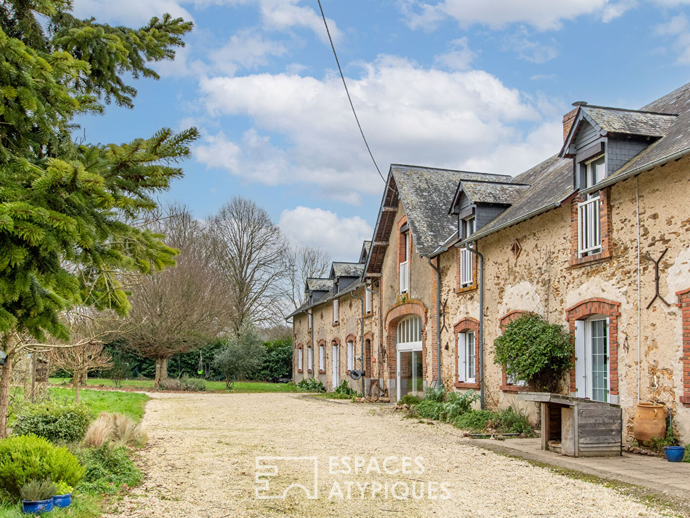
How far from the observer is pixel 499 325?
14418mm

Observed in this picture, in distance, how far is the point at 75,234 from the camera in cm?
361

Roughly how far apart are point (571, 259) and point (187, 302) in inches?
746

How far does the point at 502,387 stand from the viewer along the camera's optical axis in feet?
46.1

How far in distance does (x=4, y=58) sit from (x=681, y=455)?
9.00 meters

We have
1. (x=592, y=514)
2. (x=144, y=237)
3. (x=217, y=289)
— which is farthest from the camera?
(x=217, y=289)

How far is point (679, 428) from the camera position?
362 inches

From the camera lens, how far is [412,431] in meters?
12.9

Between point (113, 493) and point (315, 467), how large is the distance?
2.67m

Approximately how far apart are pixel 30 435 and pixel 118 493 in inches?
42.3

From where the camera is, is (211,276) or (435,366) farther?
(211,276)

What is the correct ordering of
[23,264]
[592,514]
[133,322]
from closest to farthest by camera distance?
1. [23,264]
2. [592,514]
3. [133,322]

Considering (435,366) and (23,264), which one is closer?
(23,264)

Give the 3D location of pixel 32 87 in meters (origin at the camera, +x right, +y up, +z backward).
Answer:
(-2.11, 1.16, -4.47)

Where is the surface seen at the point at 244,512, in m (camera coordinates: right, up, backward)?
(-0.95, -2.37, -6.19)

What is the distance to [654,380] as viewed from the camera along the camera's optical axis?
31.9 ft

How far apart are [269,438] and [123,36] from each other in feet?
25.0

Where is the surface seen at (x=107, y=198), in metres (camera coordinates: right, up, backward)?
(-1.38, 0.35, -3.83)

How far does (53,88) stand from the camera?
14.9ft

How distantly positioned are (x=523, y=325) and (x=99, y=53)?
9361mm

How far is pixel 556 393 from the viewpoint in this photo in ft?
40.5

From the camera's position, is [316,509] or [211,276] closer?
[316,509]

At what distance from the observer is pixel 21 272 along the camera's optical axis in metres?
3.73
